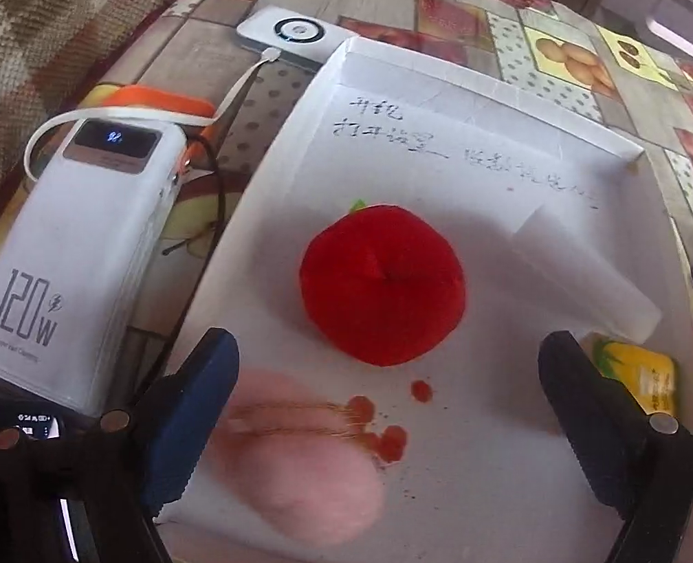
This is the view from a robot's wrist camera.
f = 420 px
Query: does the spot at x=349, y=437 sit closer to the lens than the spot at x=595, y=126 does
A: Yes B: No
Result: A
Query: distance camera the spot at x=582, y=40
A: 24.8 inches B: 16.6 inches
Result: B
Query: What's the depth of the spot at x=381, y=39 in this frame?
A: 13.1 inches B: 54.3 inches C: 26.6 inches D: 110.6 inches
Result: A
